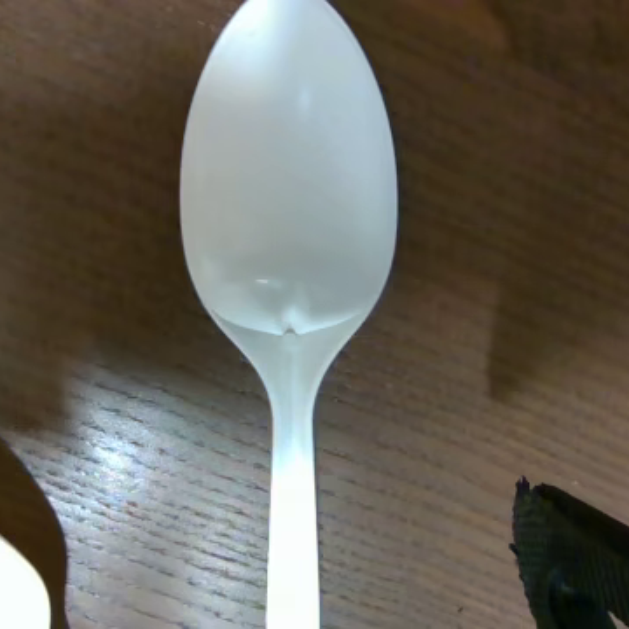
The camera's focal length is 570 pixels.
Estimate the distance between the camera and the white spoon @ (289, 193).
Roughly 9.8 cm
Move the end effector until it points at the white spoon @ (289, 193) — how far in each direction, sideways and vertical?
Right: 0.9 cm, up: 4.8 cm
